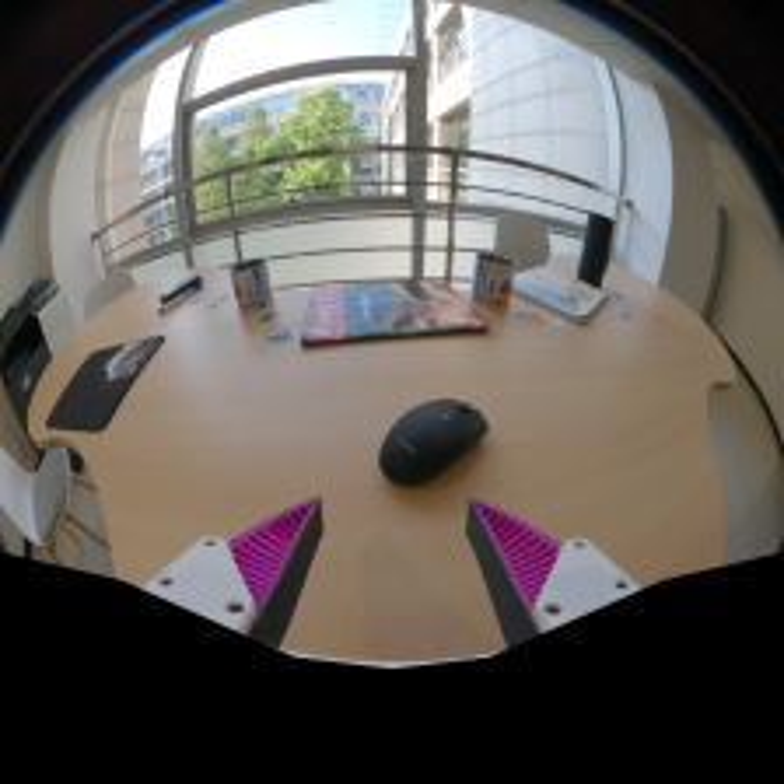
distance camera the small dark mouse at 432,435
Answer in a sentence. Measured from the camera, the small dark mouse at 432,435 is 24.6 centimetres away.
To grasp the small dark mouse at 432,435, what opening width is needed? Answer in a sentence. Width-wise, the small dark mouse at 432,435 comes in at 5.7 centimetres.
